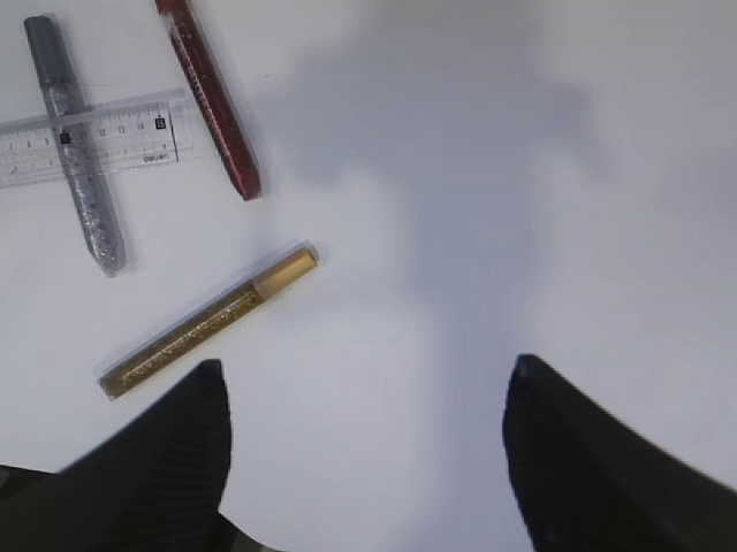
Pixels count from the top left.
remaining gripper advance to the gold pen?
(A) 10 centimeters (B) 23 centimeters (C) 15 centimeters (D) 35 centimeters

(C) 15 centimeters

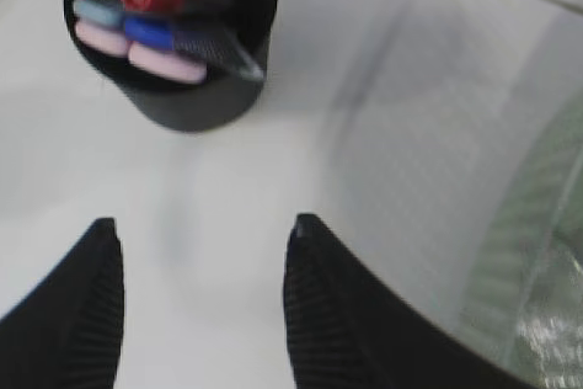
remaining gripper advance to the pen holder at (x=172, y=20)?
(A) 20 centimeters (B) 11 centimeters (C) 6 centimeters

(B) 11 centimeters

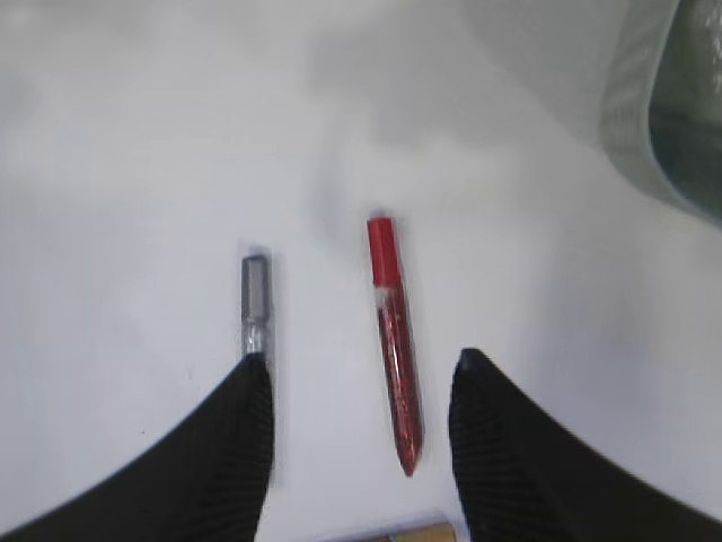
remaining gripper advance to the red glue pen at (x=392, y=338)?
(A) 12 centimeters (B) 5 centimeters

(A) 12 centimeters

